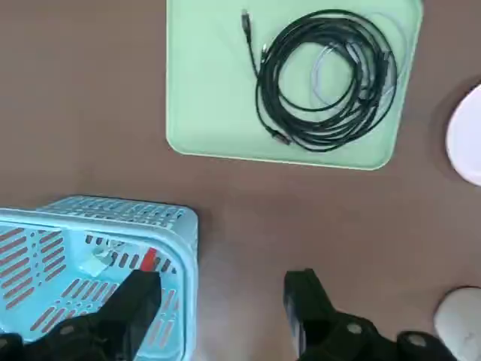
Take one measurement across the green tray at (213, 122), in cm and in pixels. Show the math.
True span ≈ 38.2 cm
Opposite edges: (167, 82), (407, 85)
Apparent span = √((407 - 167)² + (85 - 82)²) = 240 px
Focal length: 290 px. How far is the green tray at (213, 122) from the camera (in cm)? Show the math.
Depth = focal length · true span / apparent span = 290 · 38.2 / 240 = 46.2 cm
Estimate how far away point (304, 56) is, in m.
0.454
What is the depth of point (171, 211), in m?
0.495
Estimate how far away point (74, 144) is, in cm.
51.9
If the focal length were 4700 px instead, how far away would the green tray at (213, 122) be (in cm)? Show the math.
Depth = focal length · true span / apparent span = 4700 · 38.2 / 240 = 748.1 cm
